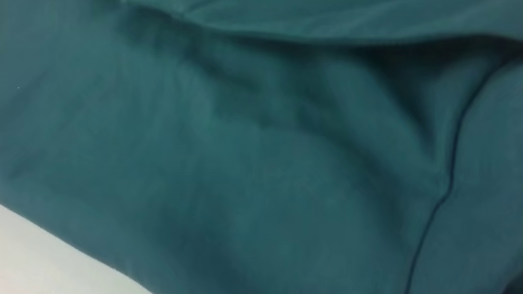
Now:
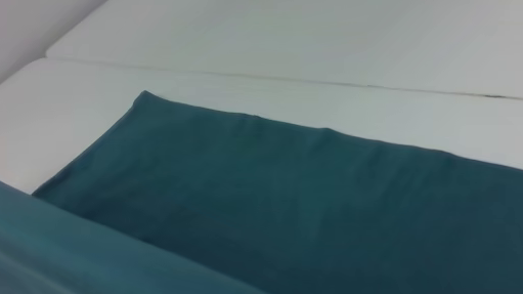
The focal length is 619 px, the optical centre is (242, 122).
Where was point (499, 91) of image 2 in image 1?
out of view
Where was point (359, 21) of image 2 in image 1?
out of view
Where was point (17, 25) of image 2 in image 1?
out of view
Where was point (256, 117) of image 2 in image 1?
out of view
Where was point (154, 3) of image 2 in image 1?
out of view
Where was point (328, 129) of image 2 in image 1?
out of view
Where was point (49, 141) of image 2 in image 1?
out of view
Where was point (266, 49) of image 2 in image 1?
out of view
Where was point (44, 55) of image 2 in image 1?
out of view
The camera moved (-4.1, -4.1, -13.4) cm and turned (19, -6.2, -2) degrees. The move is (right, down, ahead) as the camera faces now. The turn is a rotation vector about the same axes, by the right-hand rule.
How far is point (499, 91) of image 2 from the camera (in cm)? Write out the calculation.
Same point in image 1: out of view, so can't triangulate
Depth ≈ 50.6 cm
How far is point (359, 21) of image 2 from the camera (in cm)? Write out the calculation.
Same point in image 1: out of view, so can't triangulate
Depth ≈ 68.0 cm
